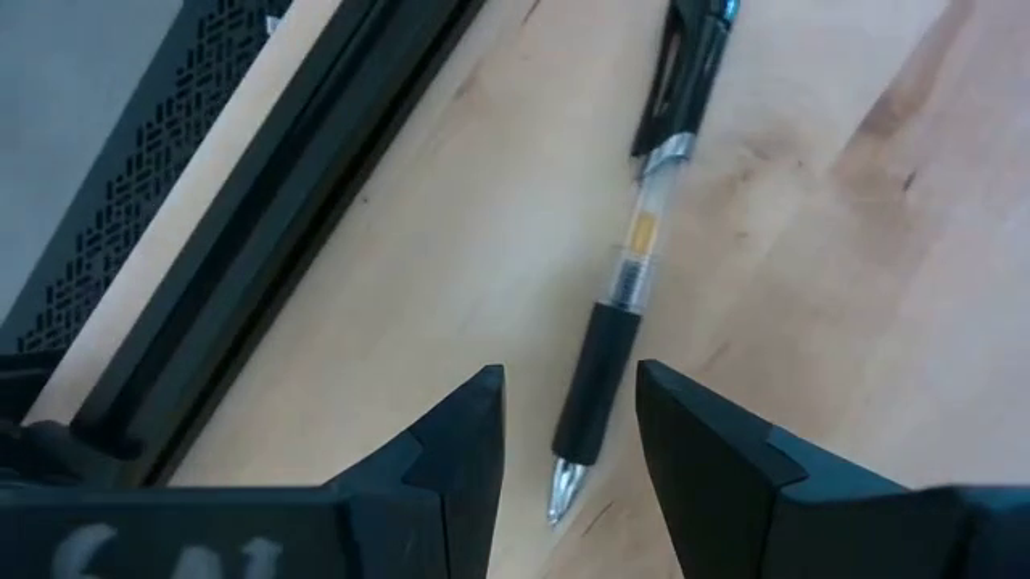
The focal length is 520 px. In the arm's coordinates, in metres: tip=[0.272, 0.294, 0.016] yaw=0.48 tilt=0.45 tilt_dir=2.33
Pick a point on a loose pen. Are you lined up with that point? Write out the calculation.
Loose pen: at (620, 348)
Spot straight below the gripper: (570, 381)
Error right in the picture ≈ 0.011 m
Error up in the picture ≈ 0.008 m
Picture right, in the arm's axes = (cos(yaw), sin(yaw)) = (cos(0.48), sin(0.48)) = (0.887, 0.462)
Picture up, in the arm's axes = (-sin(yaw), cos(yaw)) = (-0.462, 0.887)
Move = error right × picture right + error up × picture up = 0.011 × (0.887, 0.462) + 0.008 × (-0.462, 0.887) = (0.006, 0.012) m
Goal = tip + move = (0.272, 0.294) + (0.006, 0.012) = (0.278, 0.306) m
Distance to move = √(0.006² + 0.012²) = 0.013 m
Lined up (within 0.02 m)? 0.013 < 0.02, so yes
